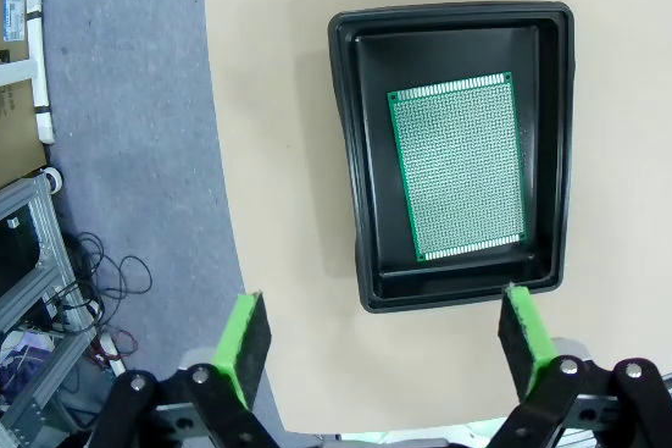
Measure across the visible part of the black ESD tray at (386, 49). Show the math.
Real size ≈ 13.2 cm
Opposite edges: (348, 163), (569, 143)
Apparent size = √((569 - 348)² + (163 - 143)²) = 222 px
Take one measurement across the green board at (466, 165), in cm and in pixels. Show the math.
Real size ≈ 7.9 cm
Opposite edges: (403, 177), (519, 156)
Apparent size = √((519 - 403)² + (177 - 156)²) = 118 px
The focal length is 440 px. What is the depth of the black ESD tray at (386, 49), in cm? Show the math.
Distance from the camera = focal length × real size / apparent size = 440 × 13.2 / 222 = 26.2 cm
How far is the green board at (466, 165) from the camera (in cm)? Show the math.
Distance from the camera = focal length × real size / apparent size = 440 × 7.9 / 118 = 29.5 cm
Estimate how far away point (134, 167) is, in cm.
116.9
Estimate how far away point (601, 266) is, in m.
0.32
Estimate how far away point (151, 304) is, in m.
1.32
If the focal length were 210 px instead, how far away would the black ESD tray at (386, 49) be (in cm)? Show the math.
Distance from the camera = focal length × real size / apparent size = 210 × 13.2 / 222 = 12.5 cm
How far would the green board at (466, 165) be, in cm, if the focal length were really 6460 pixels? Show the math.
Distance from the camera = focal length × real size / apparent size = 6460 × 7.9 / 118 = 432.5 cm
